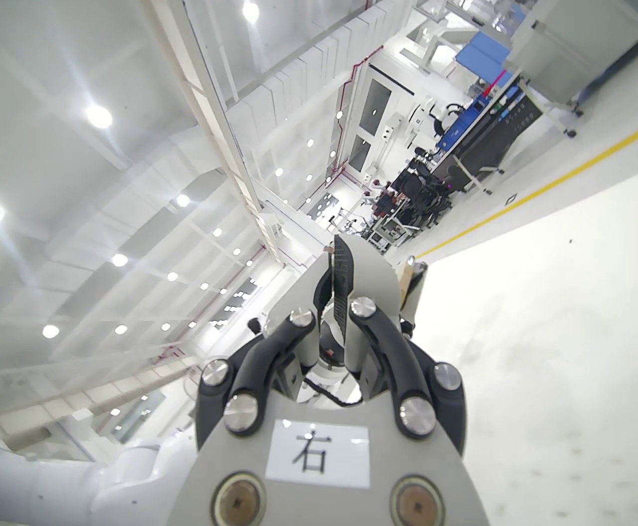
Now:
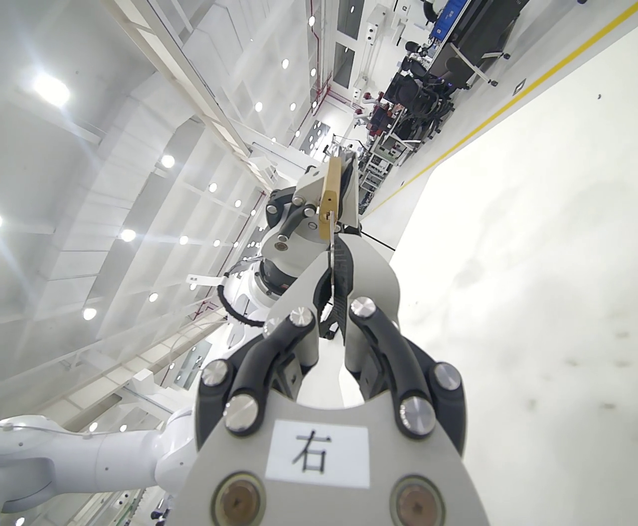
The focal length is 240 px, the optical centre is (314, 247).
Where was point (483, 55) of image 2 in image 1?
[480, 167]
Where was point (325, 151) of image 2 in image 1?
[330, 221]
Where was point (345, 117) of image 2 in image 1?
[353, 195]
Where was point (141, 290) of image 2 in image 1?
[112, 319]
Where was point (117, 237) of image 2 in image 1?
[108, 260]
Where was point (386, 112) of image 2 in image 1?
[391, 198]
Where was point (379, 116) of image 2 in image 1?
[384, 201]
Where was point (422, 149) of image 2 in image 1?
[420, 236]
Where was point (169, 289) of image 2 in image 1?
[140, 325]
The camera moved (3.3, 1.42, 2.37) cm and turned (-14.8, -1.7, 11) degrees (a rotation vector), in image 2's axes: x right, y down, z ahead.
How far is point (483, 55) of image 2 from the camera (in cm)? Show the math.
In image 1: (480, 167)
Lens distortion: too large to triangulate
Estimated depth ≈ 215.7 cm
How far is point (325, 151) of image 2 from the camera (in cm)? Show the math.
In image 1: (330, 221)
Lens distortion: small
With the camera's turn undone = (330, 221) rotated by (14.8, 1.7, -11) degrees = (327, 152)
Parallax in x = 327 − 325 = 2 px, too small to triangulate
Estimated depth ≈ 589.2 cm
